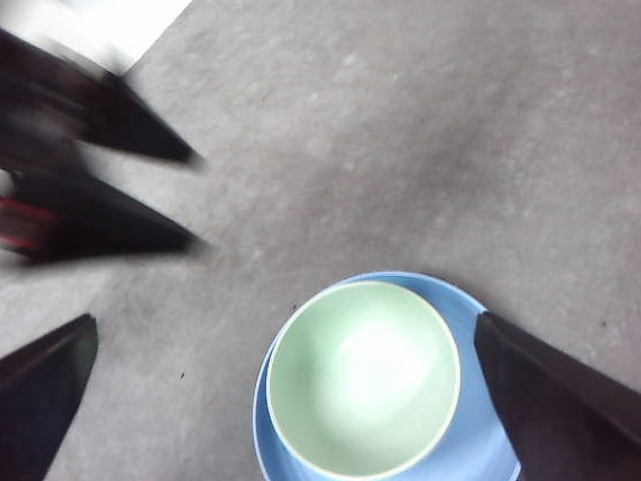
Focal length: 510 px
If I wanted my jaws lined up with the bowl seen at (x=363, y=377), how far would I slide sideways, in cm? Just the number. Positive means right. 6
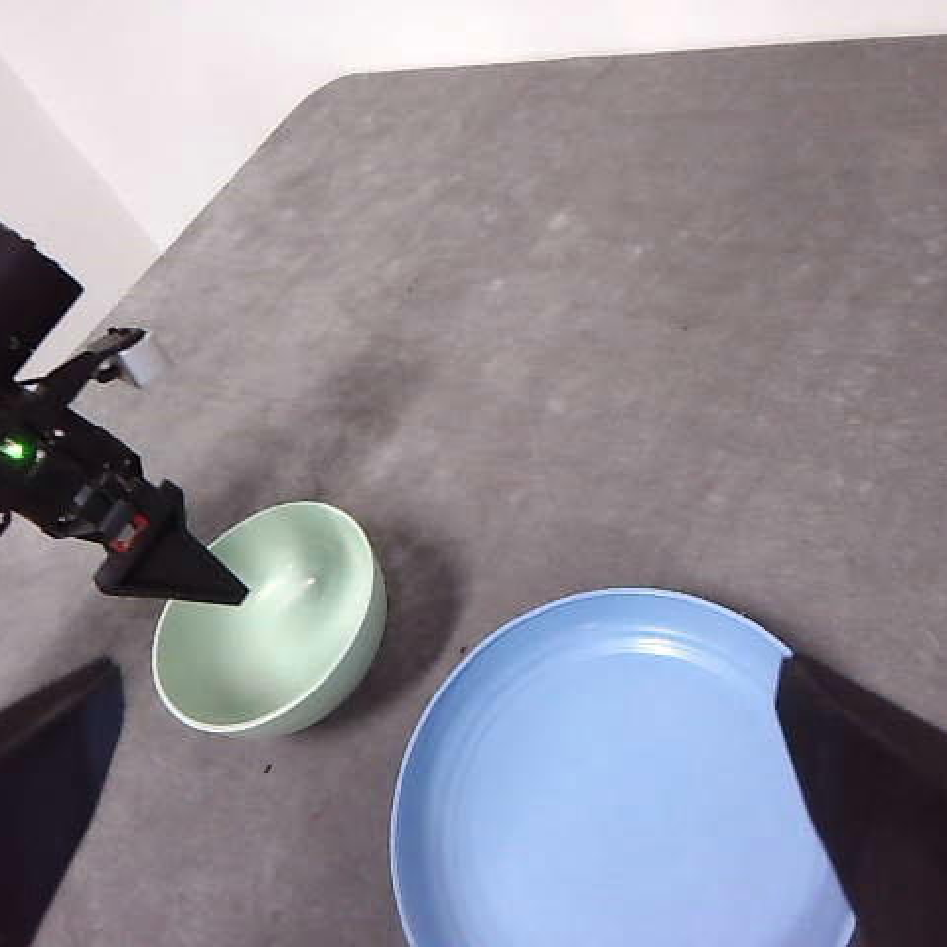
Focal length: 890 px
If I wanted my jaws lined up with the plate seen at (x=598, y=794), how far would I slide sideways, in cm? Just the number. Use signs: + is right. 6
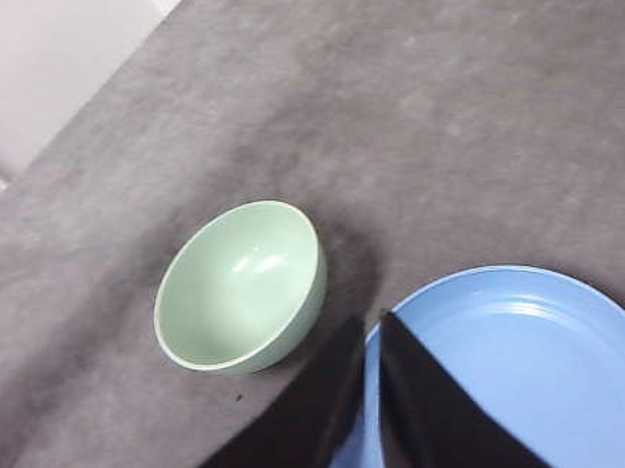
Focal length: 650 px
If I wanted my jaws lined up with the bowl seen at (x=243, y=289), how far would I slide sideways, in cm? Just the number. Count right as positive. -10
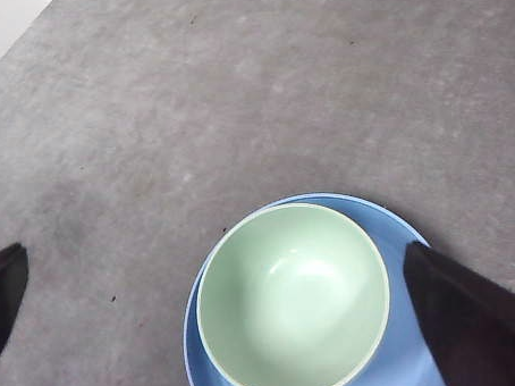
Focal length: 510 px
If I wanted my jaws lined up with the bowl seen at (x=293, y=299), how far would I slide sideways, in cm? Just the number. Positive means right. 6
